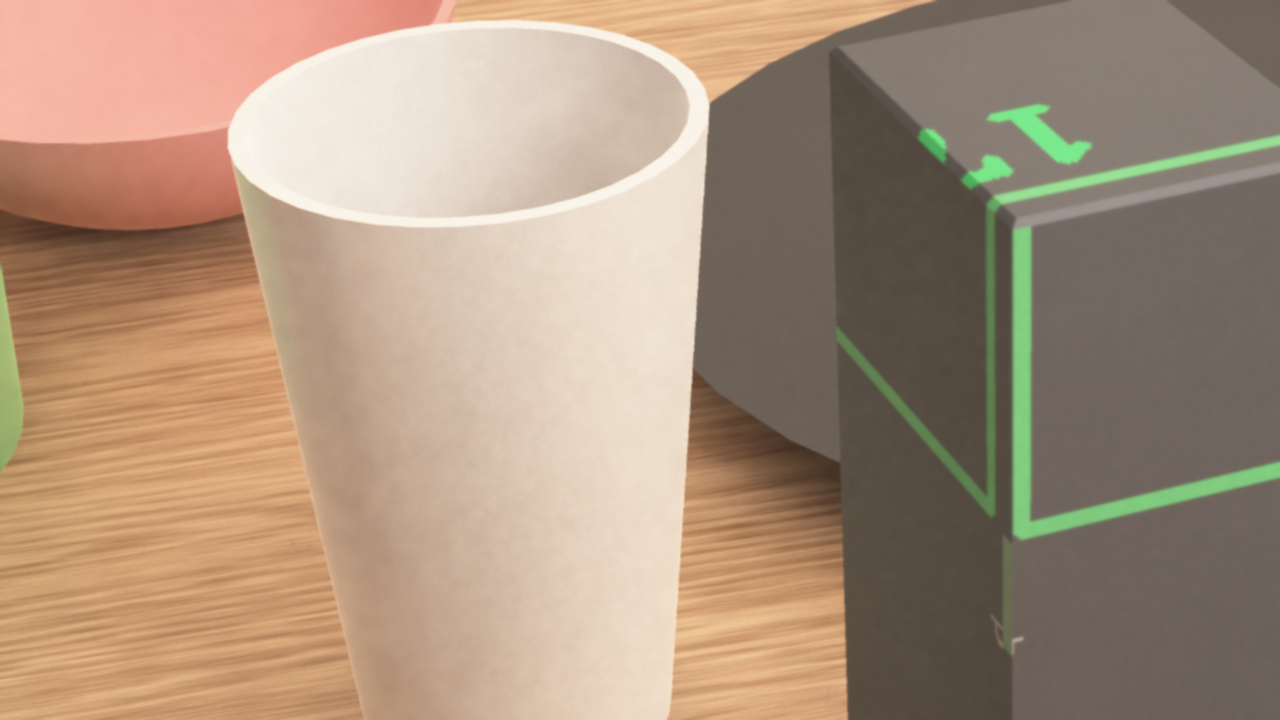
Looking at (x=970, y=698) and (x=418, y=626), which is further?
(x=418, y=626)

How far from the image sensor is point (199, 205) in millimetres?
752

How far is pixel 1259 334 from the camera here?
14.15 inches

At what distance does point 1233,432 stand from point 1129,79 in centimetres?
4.0

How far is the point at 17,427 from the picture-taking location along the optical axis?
700 millimetres

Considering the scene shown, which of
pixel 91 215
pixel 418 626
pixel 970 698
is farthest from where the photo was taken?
pixel 91 215

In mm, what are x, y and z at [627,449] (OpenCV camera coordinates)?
(-2, 14, 555)

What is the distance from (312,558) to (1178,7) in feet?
0.92

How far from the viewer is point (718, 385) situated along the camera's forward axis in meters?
0.67

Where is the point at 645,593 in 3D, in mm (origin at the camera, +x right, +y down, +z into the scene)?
(1, 39, 576)

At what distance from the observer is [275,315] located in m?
0.55

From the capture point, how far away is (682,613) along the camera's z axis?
632mm

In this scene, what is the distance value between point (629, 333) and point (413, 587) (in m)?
0.06

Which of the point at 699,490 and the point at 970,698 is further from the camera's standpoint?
the point at 699,490

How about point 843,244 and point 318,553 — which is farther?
point 318,553

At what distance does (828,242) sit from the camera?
0.74 metres

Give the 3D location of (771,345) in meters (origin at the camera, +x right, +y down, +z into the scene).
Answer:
(0.026, -0.003, 0.690)

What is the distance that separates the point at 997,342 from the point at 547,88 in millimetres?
243

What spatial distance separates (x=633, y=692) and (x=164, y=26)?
32.0cm

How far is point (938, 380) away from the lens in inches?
14.63

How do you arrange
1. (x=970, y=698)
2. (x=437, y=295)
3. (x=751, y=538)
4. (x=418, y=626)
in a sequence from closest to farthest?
(x=970, y=698), (x=437, y=295), (x=418, y=626), (x=751, y=538)

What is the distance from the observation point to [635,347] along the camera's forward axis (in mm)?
545

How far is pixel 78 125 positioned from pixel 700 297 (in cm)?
19.4
